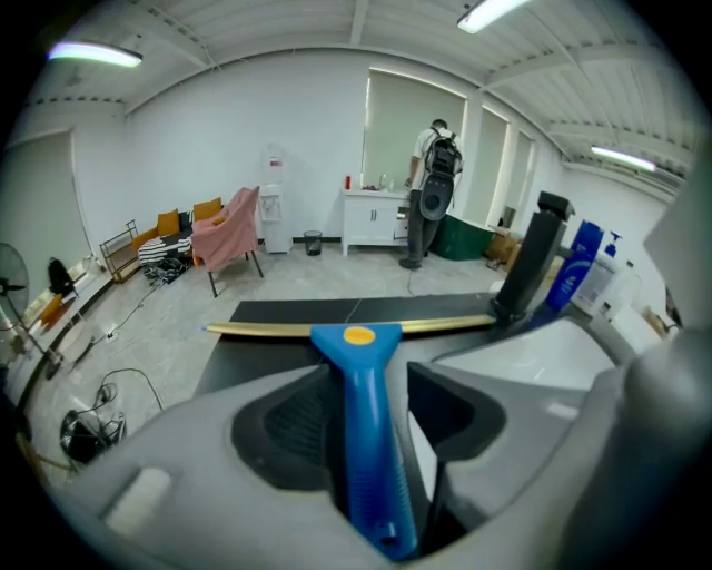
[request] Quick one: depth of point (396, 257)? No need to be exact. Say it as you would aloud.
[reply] Two hundred fourteen centimetres
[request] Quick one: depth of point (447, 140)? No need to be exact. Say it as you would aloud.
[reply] One hundred nineteen centimetres
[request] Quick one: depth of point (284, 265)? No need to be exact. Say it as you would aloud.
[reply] One hundred seventy-nine centimetres
